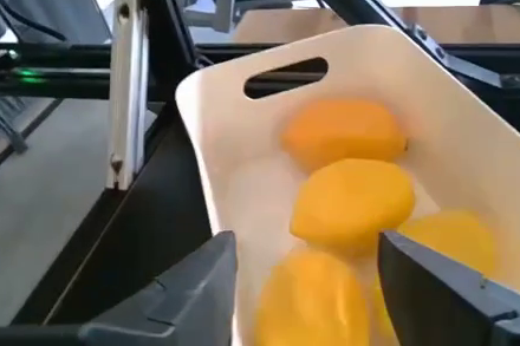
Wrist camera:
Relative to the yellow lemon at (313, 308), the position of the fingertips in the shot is higher.
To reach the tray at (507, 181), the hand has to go right.
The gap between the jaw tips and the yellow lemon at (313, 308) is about 7 cm.
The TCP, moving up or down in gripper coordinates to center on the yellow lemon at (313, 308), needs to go 5 cm down.
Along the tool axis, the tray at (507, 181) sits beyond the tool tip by 6 cm.
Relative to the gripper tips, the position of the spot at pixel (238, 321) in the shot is lower.
